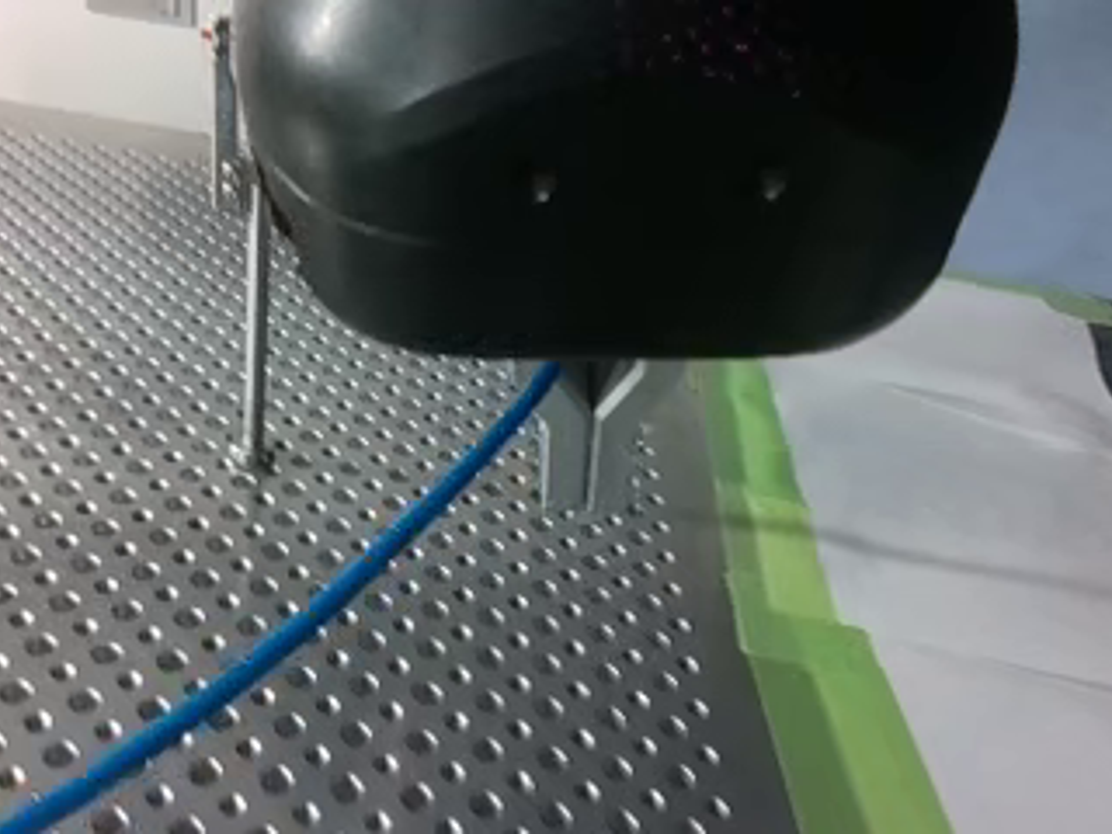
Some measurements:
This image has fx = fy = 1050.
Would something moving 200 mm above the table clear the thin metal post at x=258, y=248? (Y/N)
Y.
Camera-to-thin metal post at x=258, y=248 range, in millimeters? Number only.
383
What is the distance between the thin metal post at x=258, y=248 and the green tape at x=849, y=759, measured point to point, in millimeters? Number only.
268
